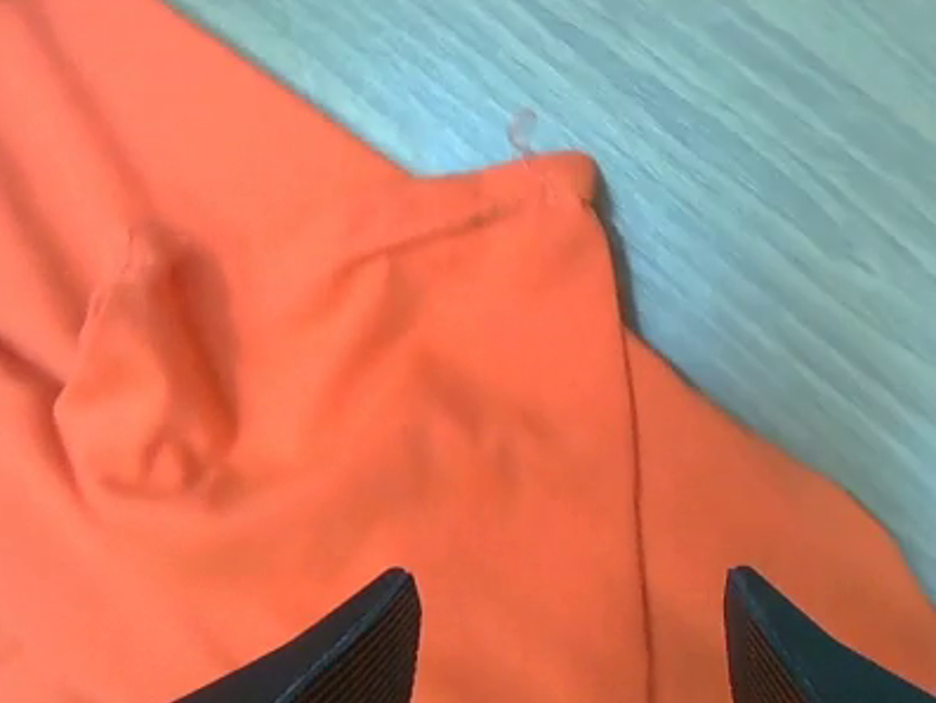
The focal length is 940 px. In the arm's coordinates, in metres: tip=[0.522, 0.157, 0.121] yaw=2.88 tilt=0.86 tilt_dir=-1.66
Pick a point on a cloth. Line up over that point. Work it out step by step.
Cloth: pixel (189, 366)
Where the gripper would land: (656, 532)
Gap right in the picture ~ -0.127 m
Gap up in the picture ~ 0.047 m
Picture right, in the arm's axes = (cos(yaw), sin(yaw)) = (cos(2.88), sin(2.88)) = (-0.966, 0.259)
Picture up, in the arm's axes = (-sin(yaw), cos(yaw)) = (-0.259, -0.966)
Move = gap right * picture right + gap up * picture up = -0.127 * (-0.966, 0.259) + 0.047 * (-0.259, -0.966) = (0.111, -0.078) m
Target = tip + move = (0.522, 0.157) + (0.111, -0.078) = (0.633, 0.079) m
Distance to move = sqrt(0.111**2 + (-0.078)**2) = 0.136 m
Already lined up (within 0.02 m)? 0.136 >= 0.02, so no
